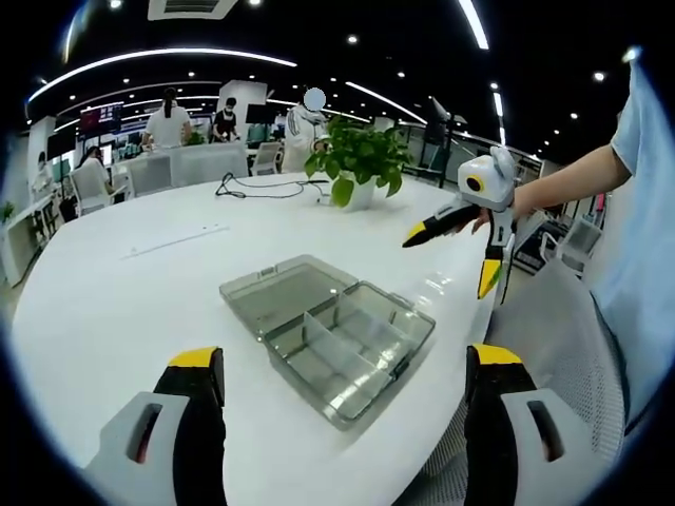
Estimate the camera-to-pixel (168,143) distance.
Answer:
Somewhere near 143.4 centimetres.
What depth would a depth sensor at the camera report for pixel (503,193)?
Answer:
Looks like 22.4 centimetres.
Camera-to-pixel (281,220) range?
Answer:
Pixel (281,220) sits about 57.3 centimetres away.
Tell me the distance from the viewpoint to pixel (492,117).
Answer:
It's 354.6 centimetres away.
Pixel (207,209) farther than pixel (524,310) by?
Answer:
Pixel (207,209) is farther by 33.7 centimetres.
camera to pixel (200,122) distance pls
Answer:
Pixel (200,122) sits about 370.1 centimetres away.
